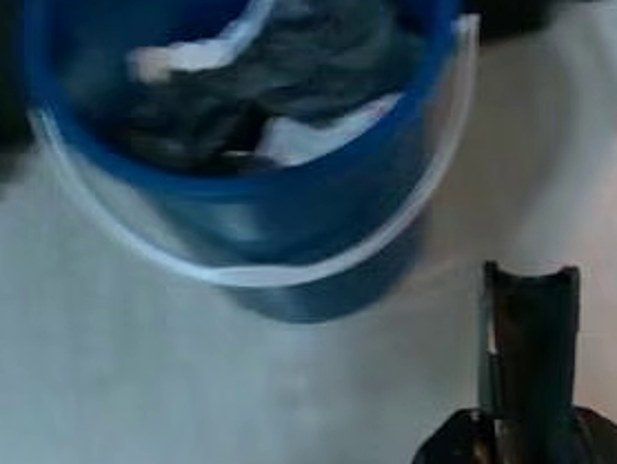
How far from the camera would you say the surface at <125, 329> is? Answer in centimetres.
~82 cm
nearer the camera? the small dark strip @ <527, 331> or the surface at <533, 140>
the small dark strip @ <527, 331>
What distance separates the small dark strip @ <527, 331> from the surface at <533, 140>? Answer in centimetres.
~79 cm
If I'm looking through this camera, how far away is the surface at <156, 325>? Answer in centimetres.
~82 cm
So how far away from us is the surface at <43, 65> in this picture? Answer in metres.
~0.59 m
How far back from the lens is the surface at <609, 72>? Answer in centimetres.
~89 cm
